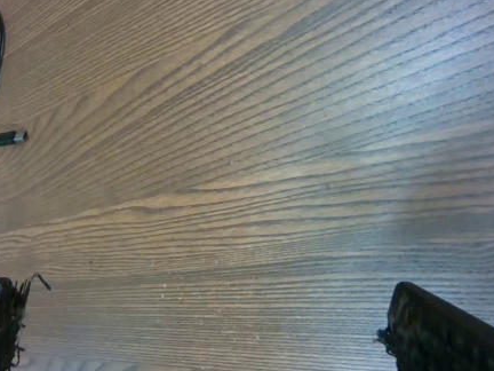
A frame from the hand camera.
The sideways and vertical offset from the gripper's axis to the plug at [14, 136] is 23.8 cm left and 8.4 cm down.
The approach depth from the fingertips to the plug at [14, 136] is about 34.3 cm.
